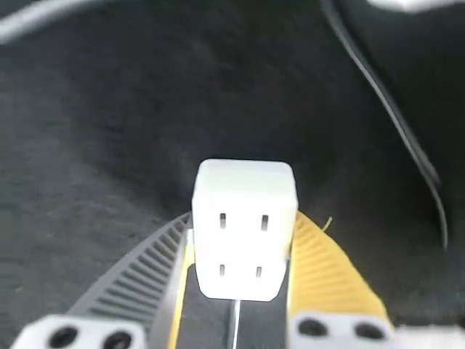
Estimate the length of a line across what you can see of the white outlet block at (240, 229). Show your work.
Actual span ≈ 3.2 cm
Edge pixels: (193, 228), (293, 232)
Apparent span = sqrt((293 - 193)^2 + (232 - 228)^2) = 100 px
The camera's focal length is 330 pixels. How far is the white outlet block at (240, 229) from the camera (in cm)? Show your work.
Depth = focal length * actual span / apparent span = 330 * 3.2 / 100 = 10.6 cm
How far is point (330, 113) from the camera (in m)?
0.105
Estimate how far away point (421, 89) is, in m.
0.102
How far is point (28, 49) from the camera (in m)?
0.091
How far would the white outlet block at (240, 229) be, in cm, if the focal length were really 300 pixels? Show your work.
Depth = focal length * actual span / apparent span = 300 * 3.2 / 100 = 9.6 cm
